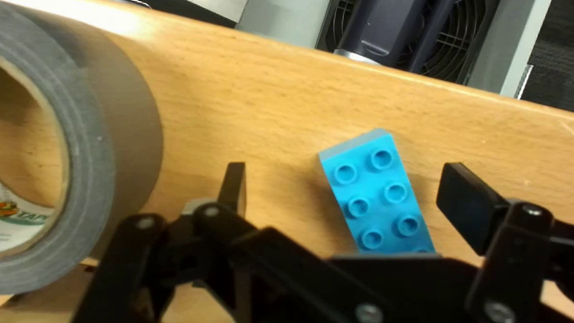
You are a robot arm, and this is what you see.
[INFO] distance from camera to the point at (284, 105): 17 cm.
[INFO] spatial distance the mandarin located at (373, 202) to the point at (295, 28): Not visible.
